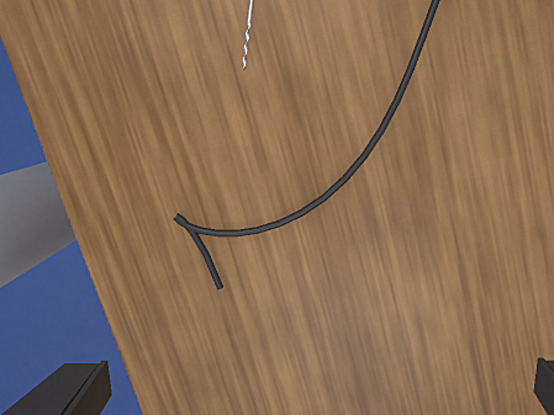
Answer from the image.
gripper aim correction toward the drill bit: 5 centimeters to the left; 8 centimeters up
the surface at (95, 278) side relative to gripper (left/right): Left
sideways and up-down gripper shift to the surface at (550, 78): 15 centimeters to the right; 6 centimeters up
